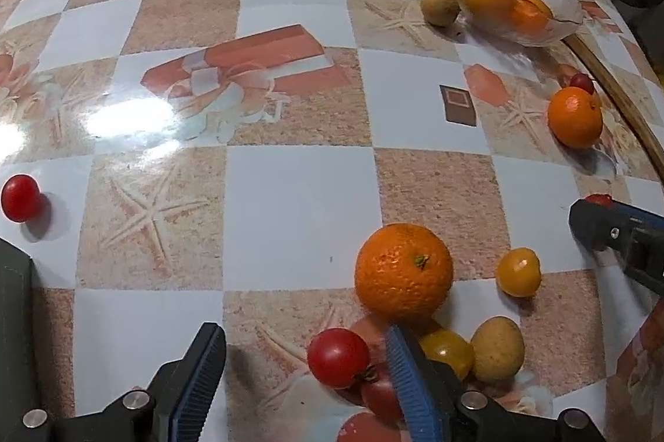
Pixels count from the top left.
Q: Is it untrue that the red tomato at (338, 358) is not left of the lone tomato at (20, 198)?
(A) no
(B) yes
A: (A)
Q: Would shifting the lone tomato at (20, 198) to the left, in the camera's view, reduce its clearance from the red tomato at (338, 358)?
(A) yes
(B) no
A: (B)
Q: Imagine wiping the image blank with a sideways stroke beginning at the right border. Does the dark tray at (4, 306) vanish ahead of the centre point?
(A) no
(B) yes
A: (A)
